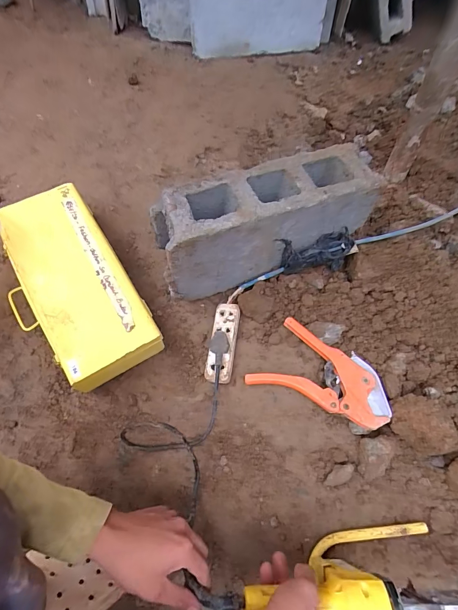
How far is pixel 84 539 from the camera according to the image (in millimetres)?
340

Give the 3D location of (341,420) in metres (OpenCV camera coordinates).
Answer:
(0.184, 0.189, 0.552)

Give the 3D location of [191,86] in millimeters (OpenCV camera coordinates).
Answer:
(-103, -605, 935)

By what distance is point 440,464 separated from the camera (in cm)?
52.3

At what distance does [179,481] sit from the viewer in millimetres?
520

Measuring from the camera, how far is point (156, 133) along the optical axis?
868mm

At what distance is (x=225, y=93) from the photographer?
0.980 meters

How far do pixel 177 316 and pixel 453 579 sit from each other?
1.893 ft

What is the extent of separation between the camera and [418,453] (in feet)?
1.766

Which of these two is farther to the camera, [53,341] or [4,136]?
[4,136]

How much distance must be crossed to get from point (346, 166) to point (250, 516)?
0.597 meters

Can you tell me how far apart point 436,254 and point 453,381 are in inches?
9.27

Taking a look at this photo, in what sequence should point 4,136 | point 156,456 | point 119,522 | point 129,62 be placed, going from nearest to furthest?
point 119,522 → point 156,456 → point 4,136 → point 129,62

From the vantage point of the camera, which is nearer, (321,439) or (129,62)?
(321,439)

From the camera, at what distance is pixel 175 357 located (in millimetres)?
617

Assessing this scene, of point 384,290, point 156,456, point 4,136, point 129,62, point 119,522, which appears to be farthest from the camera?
point 129,62

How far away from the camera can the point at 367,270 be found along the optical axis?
25.38 inches

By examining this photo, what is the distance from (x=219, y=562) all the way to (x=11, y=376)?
451 mm

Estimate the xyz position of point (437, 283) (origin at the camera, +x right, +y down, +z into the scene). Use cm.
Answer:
(35.6, -3.7, 57.8)

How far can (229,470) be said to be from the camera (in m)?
0.526

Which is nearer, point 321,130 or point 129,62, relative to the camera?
point 321,130

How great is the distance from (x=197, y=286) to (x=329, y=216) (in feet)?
0.877

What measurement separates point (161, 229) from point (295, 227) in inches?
9.26
